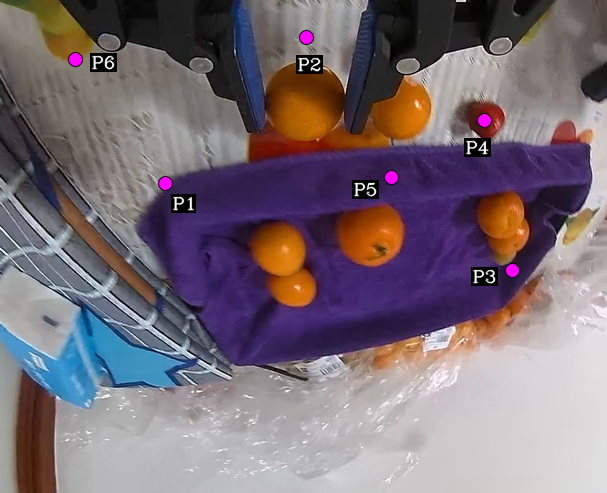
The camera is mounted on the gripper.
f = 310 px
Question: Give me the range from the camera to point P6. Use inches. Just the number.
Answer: 3.9

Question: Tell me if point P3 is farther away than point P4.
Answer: yes

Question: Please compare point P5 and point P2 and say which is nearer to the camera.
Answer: point P2

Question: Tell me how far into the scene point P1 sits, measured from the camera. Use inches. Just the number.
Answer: 6.5

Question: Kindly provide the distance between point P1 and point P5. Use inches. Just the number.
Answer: 5.1

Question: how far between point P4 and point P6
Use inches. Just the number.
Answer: 8.9

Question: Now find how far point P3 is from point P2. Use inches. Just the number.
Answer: 12.7

